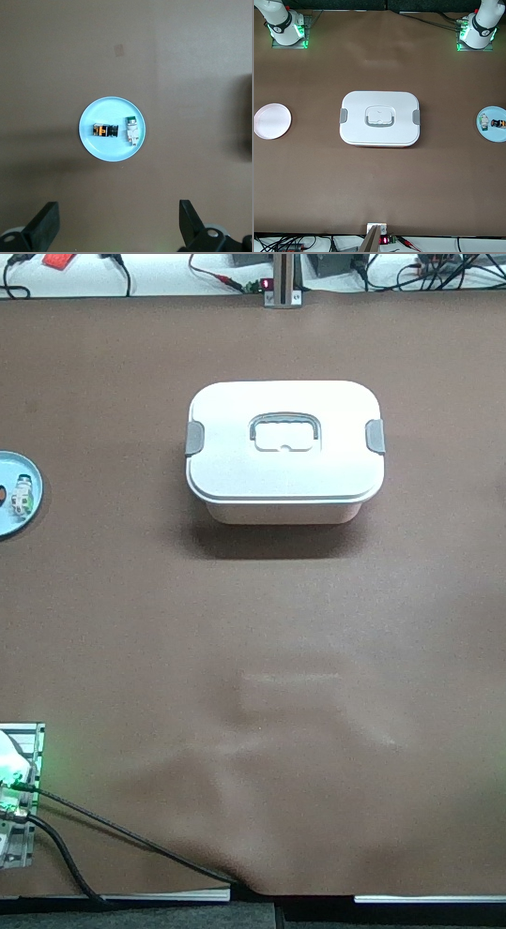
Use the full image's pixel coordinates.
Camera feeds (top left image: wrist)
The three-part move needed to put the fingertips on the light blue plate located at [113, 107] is 4.5 centimetres to the left, 8.5 centimetres up and 41.1 centimetres forward.
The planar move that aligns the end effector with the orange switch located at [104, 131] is 6.8 centimetres to the left and 2.1 centimetres up.
